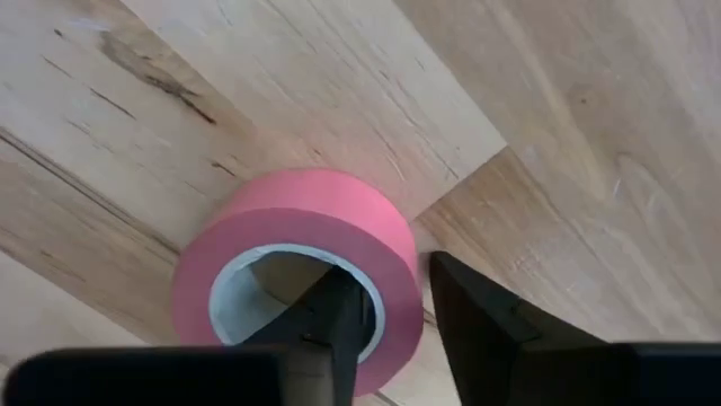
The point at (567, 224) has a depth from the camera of 9.9 centimetres.
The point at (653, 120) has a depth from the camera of 8.6 centimetres.
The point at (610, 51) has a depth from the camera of 8.0 centimetres.
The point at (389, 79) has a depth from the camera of 8.4 centimetres.
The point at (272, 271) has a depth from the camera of 10.5 centimetres.
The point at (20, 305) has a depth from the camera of 11.8 centimetres.
